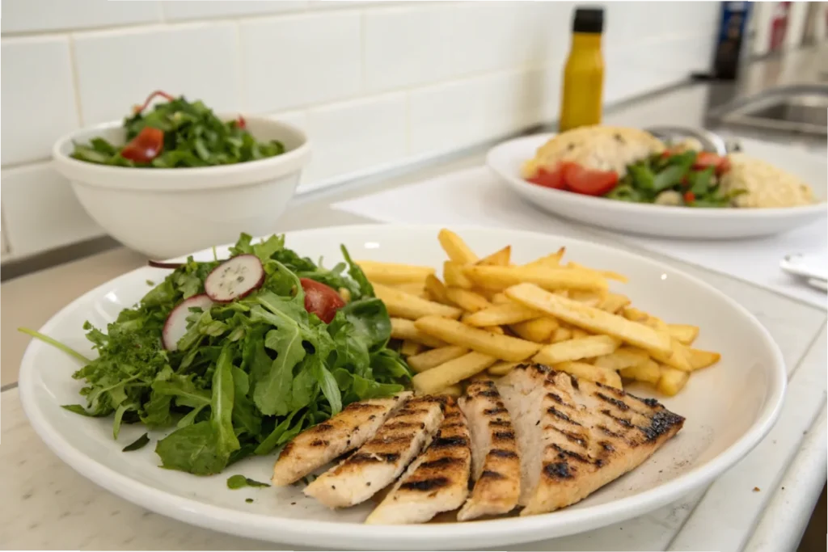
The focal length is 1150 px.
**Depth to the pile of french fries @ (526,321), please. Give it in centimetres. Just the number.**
50.8

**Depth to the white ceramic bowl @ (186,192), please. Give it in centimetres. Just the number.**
55.5

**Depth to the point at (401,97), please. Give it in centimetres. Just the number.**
82.9

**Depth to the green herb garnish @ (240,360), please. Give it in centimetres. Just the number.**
45.7

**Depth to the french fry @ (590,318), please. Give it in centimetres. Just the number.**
49.8

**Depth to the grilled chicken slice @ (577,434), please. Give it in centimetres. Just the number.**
41.9

